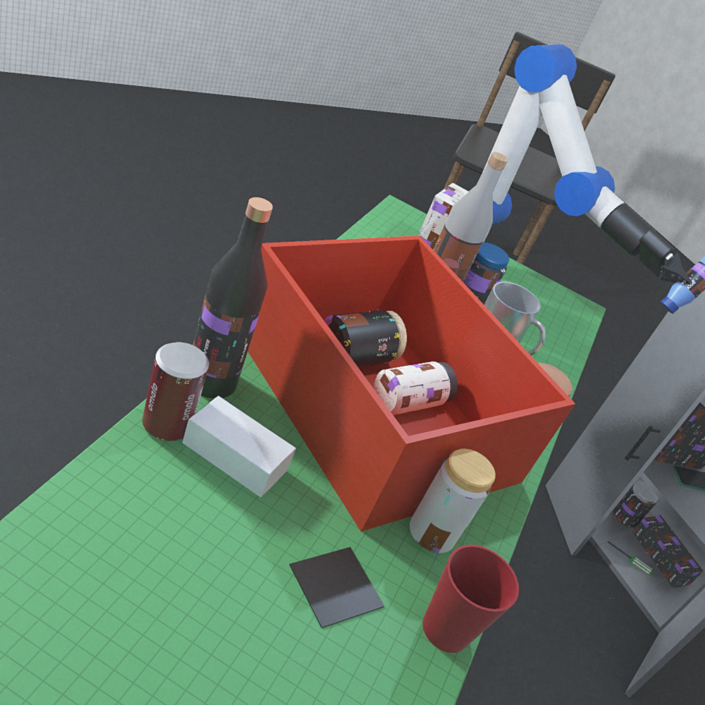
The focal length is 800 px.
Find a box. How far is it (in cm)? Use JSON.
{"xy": [238, 445], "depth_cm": 102.3}
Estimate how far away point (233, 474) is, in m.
1.04
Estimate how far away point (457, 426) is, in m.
0.99
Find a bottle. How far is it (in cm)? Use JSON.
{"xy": [233, 304], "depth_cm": 103.5}
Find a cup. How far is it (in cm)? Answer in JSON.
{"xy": [479, 585], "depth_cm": 95.7}
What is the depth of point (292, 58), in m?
3.92
